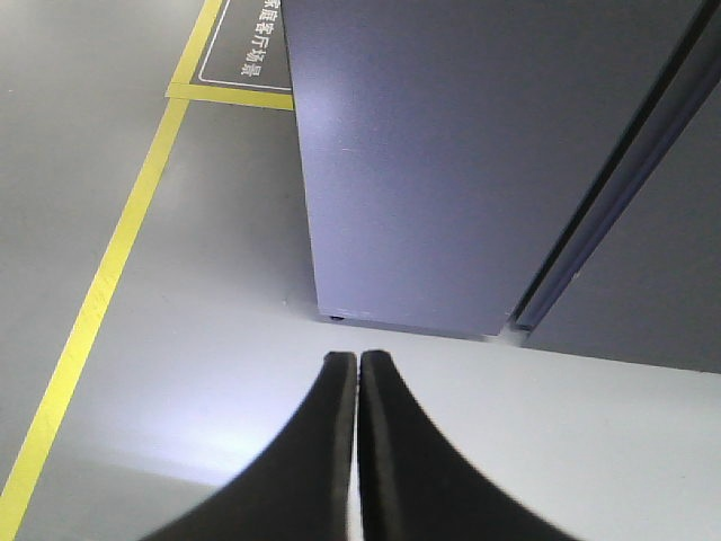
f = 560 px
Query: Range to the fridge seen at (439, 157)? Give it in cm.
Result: 66.7 centimetres
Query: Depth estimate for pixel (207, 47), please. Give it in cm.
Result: 155.2 centimetres
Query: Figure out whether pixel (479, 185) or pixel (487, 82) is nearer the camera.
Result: Pixel (487, 82)
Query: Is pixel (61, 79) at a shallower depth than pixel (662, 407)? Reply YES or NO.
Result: NO
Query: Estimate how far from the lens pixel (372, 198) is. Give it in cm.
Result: 75.5 centimetres
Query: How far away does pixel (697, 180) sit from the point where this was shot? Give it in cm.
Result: 63.8 centimetres
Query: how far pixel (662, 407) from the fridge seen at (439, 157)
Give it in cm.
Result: 72.8 centimetres
